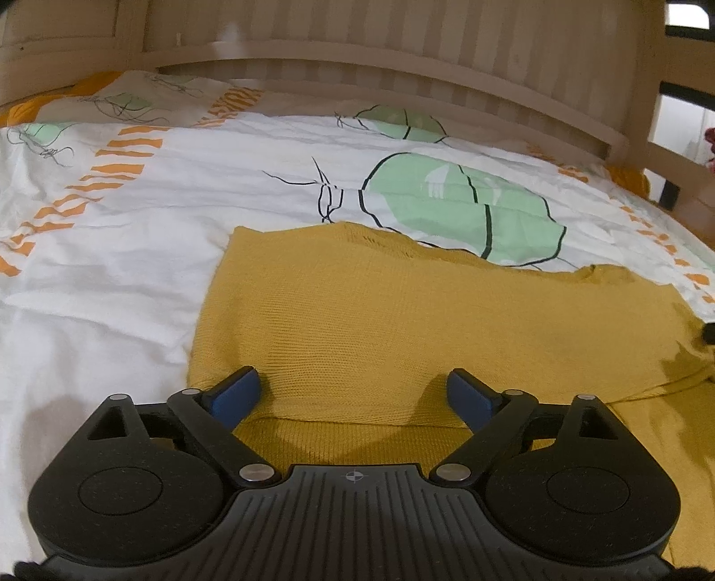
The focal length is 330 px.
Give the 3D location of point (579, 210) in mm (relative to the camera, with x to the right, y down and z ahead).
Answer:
(347, -136, 412)

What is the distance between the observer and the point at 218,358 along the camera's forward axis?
0.13 m

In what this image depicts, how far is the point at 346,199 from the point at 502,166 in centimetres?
32.6

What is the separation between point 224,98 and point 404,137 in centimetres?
46.1

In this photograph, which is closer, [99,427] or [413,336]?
[99,427]

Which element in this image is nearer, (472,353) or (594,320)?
(472,353)

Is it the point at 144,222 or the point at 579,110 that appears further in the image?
the point at 579,110

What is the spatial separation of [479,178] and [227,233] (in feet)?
1.02

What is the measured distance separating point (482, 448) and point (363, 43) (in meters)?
1.11

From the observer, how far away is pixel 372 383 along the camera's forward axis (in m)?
0.13

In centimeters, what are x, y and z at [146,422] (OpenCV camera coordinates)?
(-6.0, 3.6, 7.9)

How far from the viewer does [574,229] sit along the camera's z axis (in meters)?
0.32

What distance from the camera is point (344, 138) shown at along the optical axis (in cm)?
54.1

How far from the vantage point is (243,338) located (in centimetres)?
13.8

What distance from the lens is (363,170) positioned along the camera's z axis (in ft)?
1.19

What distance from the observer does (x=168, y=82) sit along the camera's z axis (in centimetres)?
63.0

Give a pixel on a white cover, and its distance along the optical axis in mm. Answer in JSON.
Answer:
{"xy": [112, 268], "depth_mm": 168}

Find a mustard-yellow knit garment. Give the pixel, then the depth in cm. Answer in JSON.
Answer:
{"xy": [367, 322], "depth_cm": 15.9}

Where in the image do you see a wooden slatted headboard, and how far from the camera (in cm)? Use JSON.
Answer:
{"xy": [402, 58], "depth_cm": 80.6}

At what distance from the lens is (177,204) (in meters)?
0.25
